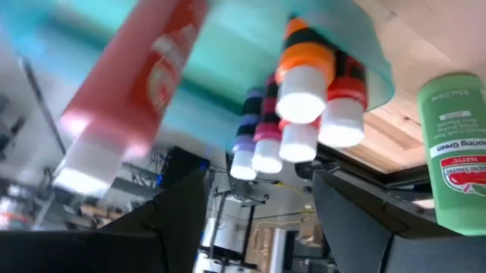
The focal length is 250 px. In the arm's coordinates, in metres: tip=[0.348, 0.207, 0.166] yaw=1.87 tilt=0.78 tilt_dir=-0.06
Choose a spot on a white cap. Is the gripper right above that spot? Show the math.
White cap: at (301, 102)
Going straight down, the gripper lands at: (299, 80)
Error right in the image ≈ 0.004 m
Error up in the image ≈ -0.010 m
Image right, in the arm's axes = (cos(yaw), sin(yaw)) = (cos(1.87), sin(1.87)) = (-0.295, 0.956)
Image up, in the arm's axes = (-sin(yaw), cos(yaw)) = (-0.956, -0.295)
Move = error right * image right + error up * image up = 0.004 * (-0.295, 0.956) + (-0.010) * (-0.956, -0.295) = (0.008, 0.007) m
New position = tip + move = (0.348, 0.207) + (0.008, 0.007) = (0.356, 0.214) m
Distance to move = sqrt(0.008^2 + 0.007^2) = 0.011 m
Lined up (within 0.02 m)? 0.011 < 0.02, so yes
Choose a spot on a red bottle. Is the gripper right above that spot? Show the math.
Red bottle: at (114, 113)
Going straight down, the gripper lands at: (299, 80)
Error right in the image ≈ -0.087 m
Error up in the image ≈ -0.001 m
Image right, in the arm's axes = (cos(yaw), sin(yaw)) = (cos(1.87), sin(1.87)) = (-0.295, 0.956)
Image up, in the arm's axes = (-sin(yaw), cos(yaw)) = (-0.956, -0.295)
Move = error right * image right + error up * image up = -0.087 * (-0.295, 0.956) + (-0.001) * (-0.956, -0.295) = (0.027, -0.083) m
New position = tip + move = (0.348, 0.207) + (0.027, -0.083) = (0.375, 0.124) m
Distance to move = sqrt(0.027^2 + (-0.083)^2) = 0.087 m
Lined up (within 0.02 m)? 0.087 >= 0.02, so no
